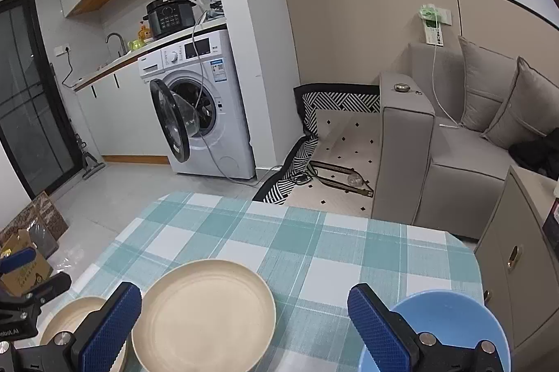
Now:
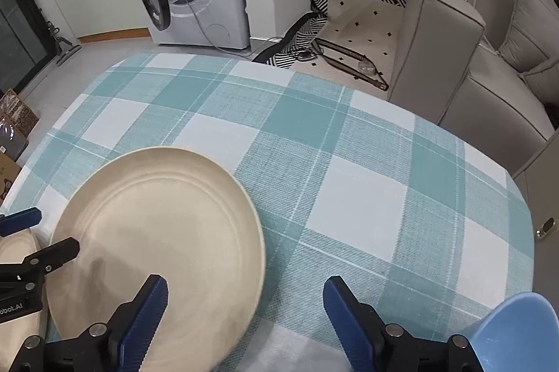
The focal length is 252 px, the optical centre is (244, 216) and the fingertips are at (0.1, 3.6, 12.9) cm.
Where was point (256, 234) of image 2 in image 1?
[271, 303]
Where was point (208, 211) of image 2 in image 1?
[242, 295]
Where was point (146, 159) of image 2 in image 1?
[202, 266]
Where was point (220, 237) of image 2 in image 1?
[251, 306]
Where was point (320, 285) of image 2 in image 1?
[310, 326]
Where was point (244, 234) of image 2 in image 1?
[264, 304]
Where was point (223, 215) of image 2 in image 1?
[251, 296]
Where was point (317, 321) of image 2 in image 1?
[310, 345]
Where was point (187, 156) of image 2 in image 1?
[228, 265]
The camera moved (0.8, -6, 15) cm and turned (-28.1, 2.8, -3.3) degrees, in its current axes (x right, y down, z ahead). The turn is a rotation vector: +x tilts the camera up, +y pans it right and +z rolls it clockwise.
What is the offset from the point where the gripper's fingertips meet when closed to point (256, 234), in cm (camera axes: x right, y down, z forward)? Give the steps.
In image 1: (271, 303)
Lens distortion: too large to triangulate
Depth ≈ 16.7 cm
Right of the camera = (x - centre x) · depth / focal length = (256 - 244) · 16.7 / 252 = 0.8 cm
Down from the camera = (y - centre y) · depth / focal length = (234 - 216) · 16.7 / 252 = 1.2 cm
Offset = (right, down, depth) - fingertips = (0.8, 1.2, 16.7) - (0.1, 3.6, 12.9) = (0.7, -2.4, 3.8) cm
If I closed now, would that point be between the fingertips? no
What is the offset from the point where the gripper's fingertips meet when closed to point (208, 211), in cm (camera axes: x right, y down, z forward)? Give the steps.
In image 1: (242, 295)
Lens distortion: too large to triangulate
Depth ≈ 20.0 cm
Right of the camera = (x - centre x) · depth / focal length = (208 - 244) · 20.0 / 252 = -2.9 cm
Down from the camera = (y - centre y) · depth / focal length = (211 - 216) · 20.0 / 252 = -0.4 cm
Offset = (right, down, depth) - fingertips = (-2.9, -0.4, 20.0) - (0.1, 3.6, 12.9) = (-3.0, -4.0, 7.1) cm
If I closed now, would that point be between the fingertips? no
